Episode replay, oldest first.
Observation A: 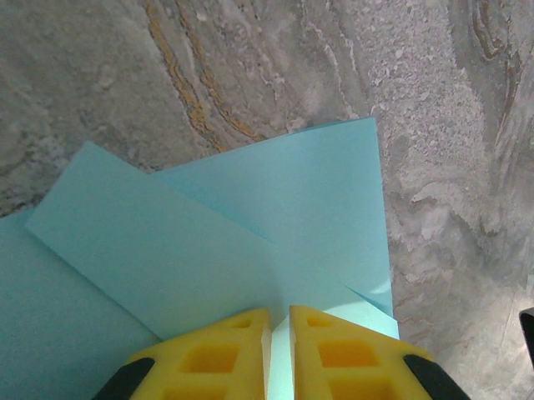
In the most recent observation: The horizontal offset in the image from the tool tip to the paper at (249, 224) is 0.7 centimeters left.
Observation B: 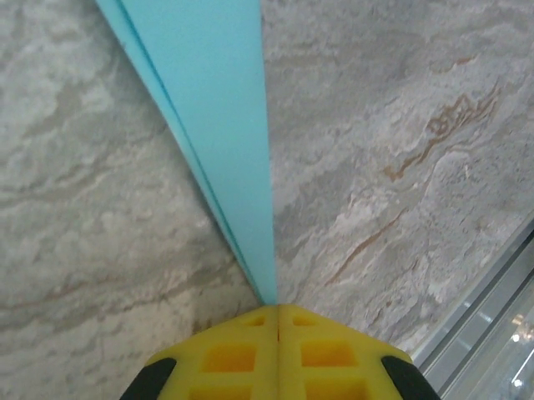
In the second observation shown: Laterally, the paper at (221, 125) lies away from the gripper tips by 1.3 centimeters left.
